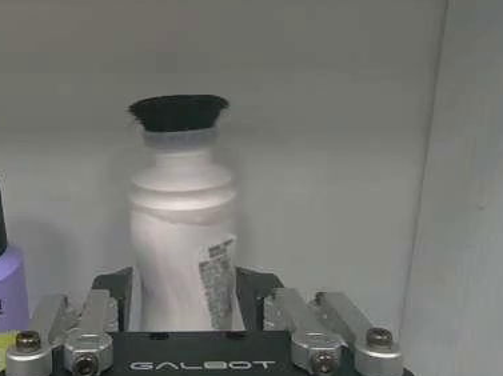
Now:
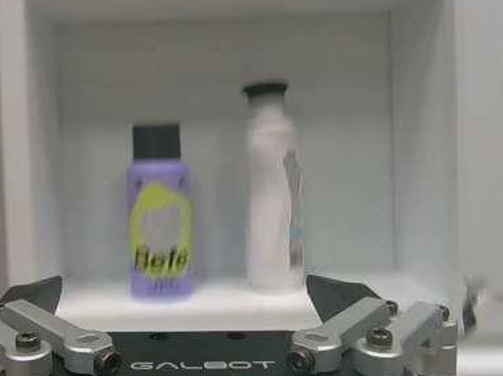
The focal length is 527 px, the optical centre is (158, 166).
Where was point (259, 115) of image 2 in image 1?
[161, 171]
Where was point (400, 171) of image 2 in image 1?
[432, 252]
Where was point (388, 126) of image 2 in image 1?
[421, 158]
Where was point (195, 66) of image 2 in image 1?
[56, 34]
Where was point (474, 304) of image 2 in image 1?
out of view
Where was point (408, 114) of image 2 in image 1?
[468, 164]
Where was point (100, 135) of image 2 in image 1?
out of view
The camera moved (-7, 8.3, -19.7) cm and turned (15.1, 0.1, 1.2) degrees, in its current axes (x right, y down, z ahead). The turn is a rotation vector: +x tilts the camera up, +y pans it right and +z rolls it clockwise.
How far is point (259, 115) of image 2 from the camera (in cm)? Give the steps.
Match in image 1: (161, 171)
Lens distortion: small
With the camera's turn undone = (161, 171) rotated by (-15.1, -0.1, -1.2) degrees = (162, 314)
Parallax in y = 314 - 115 = 199 px
Pixels from centre = 314 - 166 = 148 px
Depth = (focal length · move down - pixels from centre · move ahead) / parallax = (527 · 8.3 - 148 · (-19.7)) / 199 = (4374.1 - (-2915.6)) / 199 = 7289.7 / 199 = 36.6 cm
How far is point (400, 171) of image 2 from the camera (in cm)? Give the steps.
Match in image 1: (432, 252)
Lens distortion: small
With the camera's turn undone = (432, 252) rotated by (-15.1, -0.1, -1.2) degrees = (457, 398)
Parallax in y = 398 - 171 = 227 px
Pixels from centre = 398 - 166 = 232 px
Depth = (focal length · move down - pixels from centre · move ahead) / parallax = (527 · 8.3 - 232 · (-19.7)) / 227 = (4374.1 - (-4570.4)) / 227 = 8944.5 / 227 = 39.4 cm
